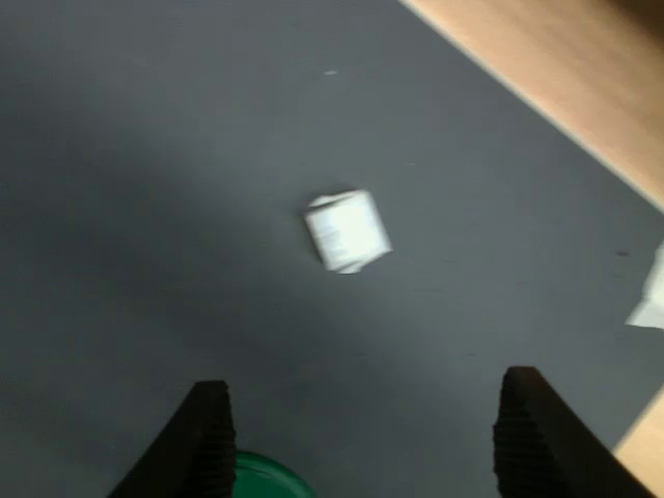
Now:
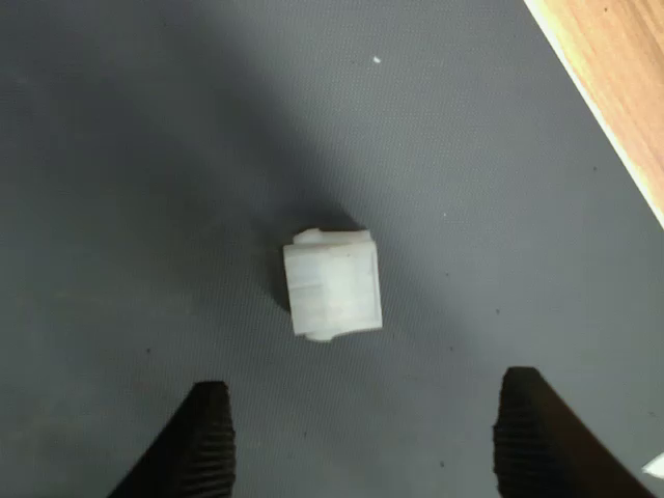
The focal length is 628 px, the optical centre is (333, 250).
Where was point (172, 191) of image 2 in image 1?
[222, 195]
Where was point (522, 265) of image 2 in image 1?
[477, 184]
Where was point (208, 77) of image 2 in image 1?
[226, 113]
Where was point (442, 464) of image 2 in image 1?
[468, 352]
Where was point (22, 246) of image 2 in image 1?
[134, 258]
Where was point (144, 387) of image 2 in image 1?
[237, 341]
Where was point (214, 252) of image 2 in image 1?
[260, 230]
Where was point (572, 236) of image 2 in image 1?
[506, 154]
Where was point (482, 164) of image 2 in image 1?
[425, 121]
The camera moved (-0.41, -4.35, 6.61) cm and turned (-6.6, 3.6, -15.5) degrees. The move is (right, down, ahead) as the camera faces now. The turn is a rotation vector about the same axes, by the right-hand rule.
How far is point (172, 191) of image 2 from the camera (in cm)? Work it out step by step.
In image 1: (222, 195)
Lens distortion: small
Without the rotation = (222, 195) rotated by (6.6, -3.6, 15.5) degrees = (208, 86)
Disparity in y = 86 - 191 = -105 px
Pixels from centre = 86 - 250 = -164 px
Depth = (focal length * move down - pixels from centre * move ahead) / disparity = (628 * (-4.35) - (-164) * 6.61) / (-105) = (-2731.8 - (-1084.04)) / (-105) = -1647.76 / (-105) = 15.7 cm
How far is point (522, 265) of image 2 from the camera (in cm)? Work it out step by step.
In image 1: (477, 184)
Lens distortion: small
Without the rotation = (477, 184) rotated by (6.6, -3.6, 15.5) degrees = (460, 148)
Disparity in y = 148 - 265 = -117 px
Pixels from centre = 148 - 250 = -102 px
Depth = (focal length * move down - pixels from centre * move ahead) / disparity = (628 * (-4.35) - (-102) * 6.61) / (-117) = (-2731.8 - (-674.22)) / (-117) = -2057.58 / (-117) = 17.6 cm
